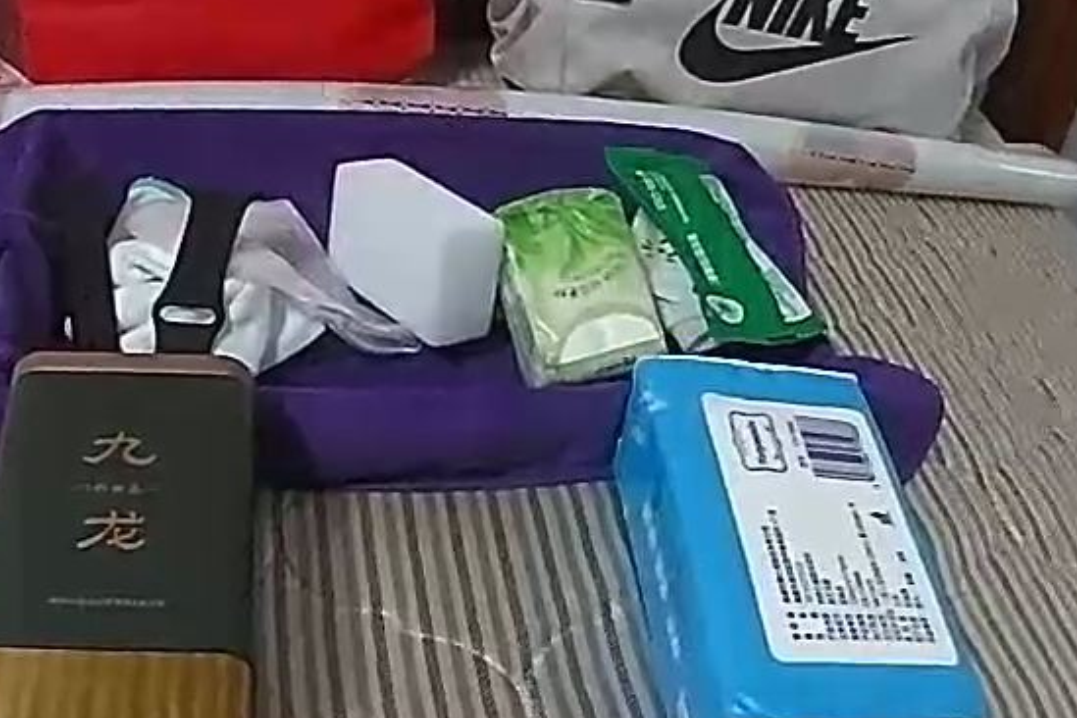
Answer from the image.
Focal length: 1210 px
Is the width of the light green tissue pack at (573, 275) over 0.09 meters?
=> No
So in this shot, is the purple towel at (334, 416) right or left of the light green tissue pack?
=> Left
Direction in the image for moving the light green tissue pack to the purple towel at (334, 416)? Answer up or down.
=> Down
